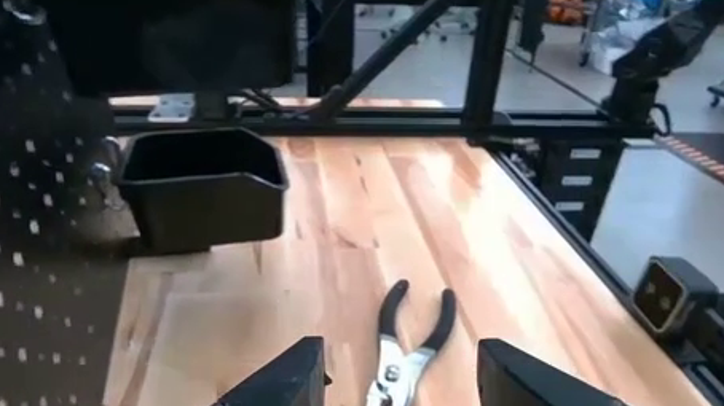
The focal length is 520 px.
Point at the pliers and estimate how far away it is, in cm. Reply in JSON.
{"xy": [401, 366], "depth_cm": 33.1}
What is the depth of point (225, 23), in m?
0.221
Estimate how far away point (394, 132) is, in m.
0.714
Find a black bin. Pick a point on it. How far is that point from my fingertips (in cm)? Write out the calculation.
Where the fingertips would meet: at (409, 365), depth ≈ 11.0 cm
Black bin: at (203, 183), depth ≈ 32.5 cm
Forward = object depth - fingertip depth = 32.5 - 11.0 = 21.5 cm
Right of the fingertips ≈ -11.0 cm
Down from the fingertips ≈ -7.6 cm
Straight-line distance = √(forward² + right² + down²) = √(21.5² + (-11.0)² + (-7.6)²) = 25.3 cm
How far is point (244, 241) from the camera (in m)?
0.366
